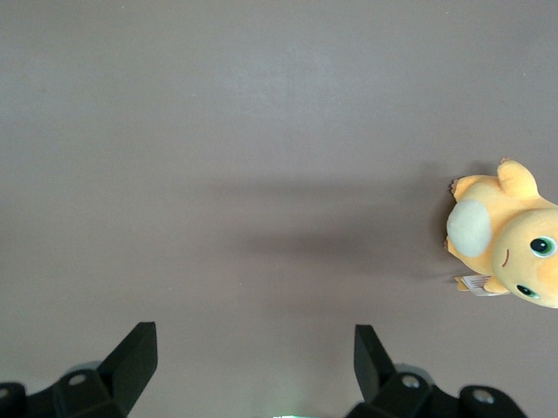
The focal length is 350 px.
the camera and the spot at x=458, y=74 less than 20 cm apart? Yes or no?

No

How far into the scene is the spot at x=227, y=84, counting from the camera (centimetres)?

53.5

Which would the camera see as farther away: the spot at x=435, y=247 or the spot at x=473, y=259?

spot at x=435, y=247

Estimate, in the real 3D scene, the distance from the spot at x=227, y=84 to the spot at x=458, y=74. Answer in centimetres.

34.9

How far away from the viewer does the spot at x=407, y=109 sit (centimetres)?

53.6

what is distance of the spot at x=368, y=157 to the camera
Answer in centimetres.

55.8

